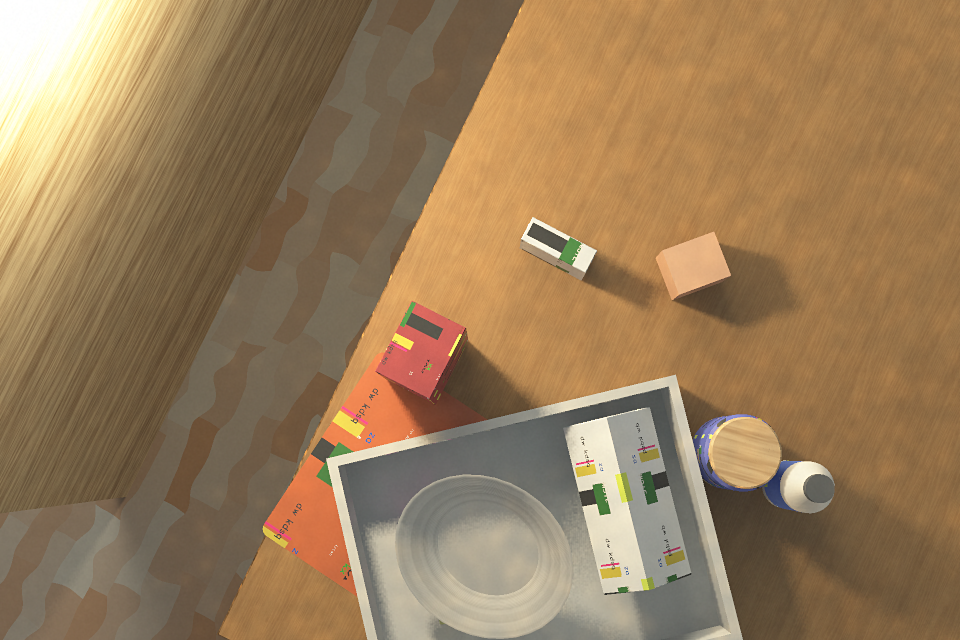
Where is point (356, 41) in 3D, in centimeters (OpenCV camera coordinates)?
(-21.6, -48.8, 240.0)

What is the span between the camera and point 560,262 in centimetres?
156.3

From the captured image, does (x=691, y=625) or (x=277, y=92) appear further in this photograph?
(x=277, y=92)

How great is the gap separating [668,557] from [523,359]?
0.283 metres

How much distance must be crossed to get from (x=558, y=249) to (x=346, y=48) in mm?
984

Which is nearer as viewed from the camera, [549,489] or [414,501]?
[414,501]

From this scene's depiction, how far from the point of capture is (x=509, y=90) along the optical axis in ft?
5.367

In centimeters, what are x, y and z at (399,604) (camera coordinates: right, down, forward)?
(-9.3, 32.7, 157.7)

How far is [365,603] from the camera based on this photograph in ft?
4.941

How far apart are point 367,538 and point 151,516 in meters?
0.859

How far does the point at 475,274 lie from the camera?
1.615 m

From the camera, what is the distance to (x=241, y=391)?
2.344 metres

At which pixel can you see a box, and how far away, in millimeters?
(423,352), 1435 millimeters

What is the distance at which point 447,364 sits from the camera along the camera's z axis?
143.4cm

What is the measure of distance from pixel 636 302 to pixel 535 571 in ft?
1.115

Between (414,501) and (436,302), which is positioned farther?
(436,302)

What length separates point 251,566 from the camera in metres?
1.585

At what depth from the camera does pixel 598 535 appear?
5.007ft
